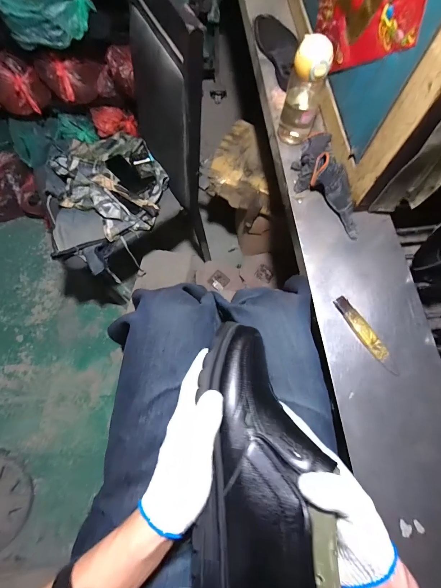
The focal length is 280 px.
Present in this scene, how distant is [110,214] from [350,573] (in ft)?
2.983

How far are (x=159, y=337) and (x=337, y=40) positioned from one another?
0.702 m

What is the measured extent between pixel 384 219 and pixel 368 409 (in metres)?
0.390

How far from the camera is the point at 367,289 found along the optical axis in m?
0.561

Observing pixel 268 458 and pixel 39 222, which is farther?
pixel 39 222

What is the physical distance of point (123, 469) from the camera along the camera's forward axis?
1.206 feet

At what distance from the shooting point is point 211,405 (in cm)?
30.8

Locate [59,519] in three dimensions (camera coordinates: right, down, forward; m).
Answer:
(-0.583, 0.814, 1.015)

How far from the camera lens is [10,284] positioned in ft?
4.176

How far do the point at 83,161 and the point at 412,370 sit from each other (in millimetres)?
1036

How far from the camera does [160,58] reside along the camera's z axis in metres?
0.620

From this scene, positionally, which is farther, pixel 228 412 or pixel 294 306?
pixel 294 306

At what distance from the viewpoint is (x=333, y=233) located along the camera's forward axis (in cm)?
61.0

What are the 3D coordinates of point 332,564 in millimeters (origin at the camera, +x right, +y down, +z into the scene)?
(103, 247, 257)

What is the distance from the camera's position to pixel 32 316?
48.69 inches

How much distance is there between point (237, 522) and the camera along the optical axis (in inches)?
10.87

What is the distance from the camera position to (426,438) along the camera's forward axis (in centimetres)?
47.1

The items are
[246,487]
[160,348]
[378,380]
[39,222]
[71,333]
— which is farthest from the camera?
[39,222]

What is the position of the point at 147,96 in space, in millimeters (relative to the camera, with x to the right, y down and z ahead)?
(-199, -536, 763)

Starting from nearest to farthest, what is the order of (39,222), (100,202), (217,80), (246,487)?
(246,487) < (100,202) < (39,222) < (217,80)

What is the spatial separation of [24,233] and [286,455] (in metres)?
1.578

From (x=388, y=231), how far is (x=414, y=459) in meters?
0.427

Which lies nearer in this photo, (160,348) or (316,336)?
(160,348)
